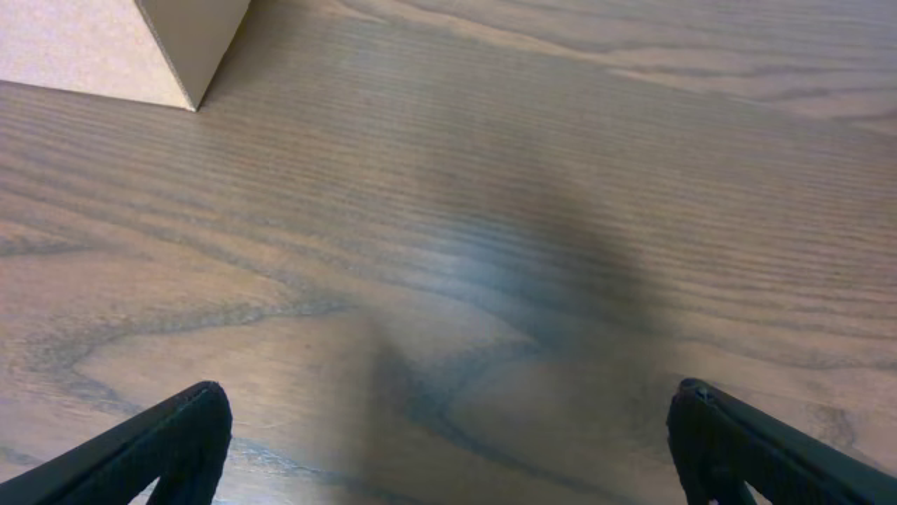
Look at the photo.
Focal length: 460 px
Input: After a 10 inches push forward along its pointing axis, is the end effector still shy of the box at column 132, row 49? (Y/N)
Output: N
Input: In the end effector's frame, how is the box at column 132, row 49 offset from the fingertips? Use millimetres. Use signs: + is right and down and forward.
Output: -143, -69, 151
